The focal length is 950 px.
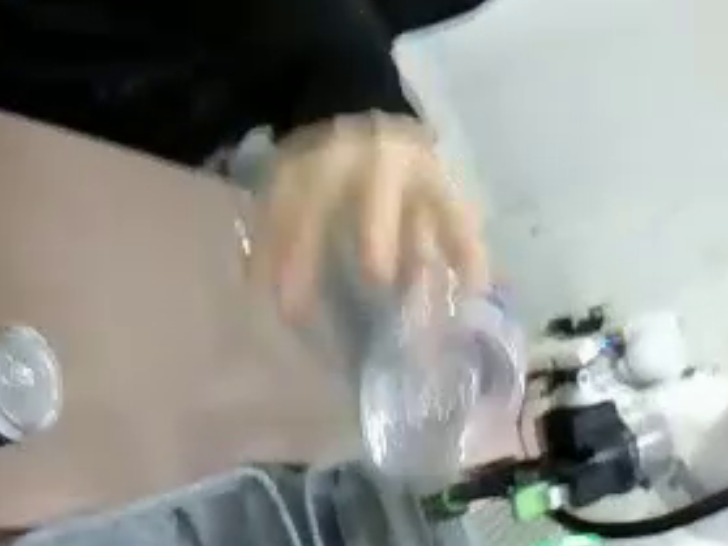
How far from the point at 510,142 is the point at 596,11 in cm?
58.9

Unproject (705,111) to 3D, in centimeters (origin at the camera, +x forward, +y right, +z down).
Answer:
(328.2, 124.7, -60.2)

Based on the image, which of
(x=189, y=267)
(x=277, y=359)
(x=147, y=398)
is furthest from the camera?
(x=277, y=359)

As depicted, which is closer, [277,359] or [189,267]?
[189,267]

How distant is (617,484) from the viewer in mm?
823

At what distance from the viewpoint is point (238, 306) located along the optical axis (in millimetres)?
923

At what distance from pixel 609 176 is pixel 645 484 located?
8.693ft

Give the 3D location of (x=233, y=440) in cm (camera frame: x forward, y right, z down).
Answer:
(82.1, -11.4, 14.7)

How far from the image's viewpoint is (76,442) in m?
0.621

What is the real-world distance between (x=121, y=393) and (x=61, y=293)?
88mm

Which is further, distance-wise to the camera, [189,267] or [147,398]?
[189,267]

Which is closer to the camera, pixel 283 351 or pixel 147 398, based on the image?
pixel 147 398

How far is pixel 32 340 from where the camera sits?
41.9 cm

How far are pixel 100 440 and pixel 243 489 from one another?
0.357 feet

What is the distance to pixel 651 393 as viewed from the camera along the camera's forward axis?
2.864 ft

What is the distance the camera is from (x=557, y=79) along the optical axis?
135.90 inches

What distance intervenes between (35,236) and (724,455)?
62.9cm

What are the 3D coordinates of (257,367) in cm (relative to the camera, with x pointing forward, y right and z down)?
(91.6, -10.4, 9.1)

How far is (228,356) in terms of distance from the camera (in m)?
0.871

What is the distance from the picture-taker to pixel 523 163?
3.466m

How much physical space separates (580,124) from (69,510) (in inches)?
121.36

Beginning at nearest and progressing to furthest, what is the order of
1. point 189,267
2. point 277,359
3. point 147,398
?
point 147,398 < point 189,267 < point 277,359

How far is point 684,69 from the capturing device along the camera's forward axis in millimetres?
3306
